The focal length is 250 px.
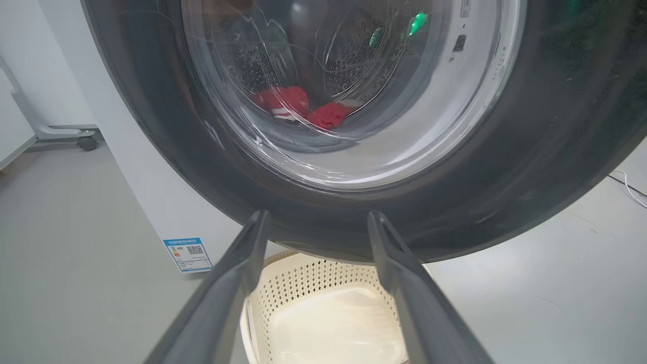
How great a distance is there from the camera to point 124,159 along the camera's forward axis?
34.3 centimetres

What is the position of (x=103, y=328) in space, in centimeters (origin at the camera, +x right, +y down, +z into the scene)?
(-35.3, 21.6, 37.6)

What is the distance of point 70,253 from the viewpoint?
445mm

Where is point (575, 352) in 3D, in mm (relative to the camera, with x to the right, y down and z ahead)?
(573, 362, 523)

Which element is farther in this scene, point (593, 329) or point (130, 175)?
point (593, 329)

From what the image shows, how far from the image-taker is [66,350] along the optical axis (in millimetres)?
342

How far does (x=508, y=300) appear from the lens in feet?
1.96

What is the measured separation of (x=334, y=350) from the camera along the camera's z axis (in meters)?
0.42

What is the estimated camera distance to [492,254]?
0.71m

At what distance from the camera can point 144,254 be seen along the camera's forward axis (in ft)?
1.57

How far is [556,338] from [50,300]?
101.9 centimetres

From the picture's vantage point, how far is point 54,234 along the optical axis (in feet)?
1.52

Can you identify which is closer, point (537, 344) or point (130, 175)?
point (130, 175)

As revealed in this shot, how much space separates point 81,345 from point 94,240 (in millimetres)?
203

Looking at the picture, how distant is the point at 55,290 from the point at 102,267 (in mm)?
73

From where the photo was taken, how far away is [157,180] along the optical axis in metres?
0.37

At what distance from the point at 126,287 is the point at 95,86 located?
1.117 ft

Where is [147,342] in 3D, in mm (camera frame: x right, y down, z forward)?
(-281, 237, 379)

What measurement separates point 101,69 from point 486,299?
82.2cm

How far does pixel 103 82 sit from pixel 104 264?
348 mm
